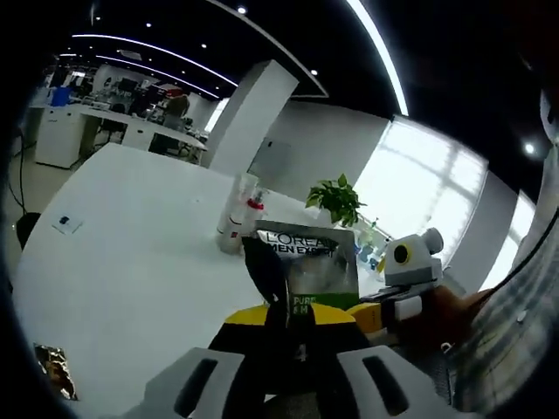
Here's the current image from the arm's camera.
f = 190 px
* **camera range to the point at (244, 168):** 3.0 m
* **Distance (the point at (312, 149), the point at (350, 168)):** 0.8 m
* **the point at (325, 219) distance to camera:** 1.2 m
* **range to the point at (280, 165):** 3.4 m
* **the point at (368, 255) → the point at (280, 165) length:** 2.7 m
* **the point at (298, 174) depth value:** 3.1 m
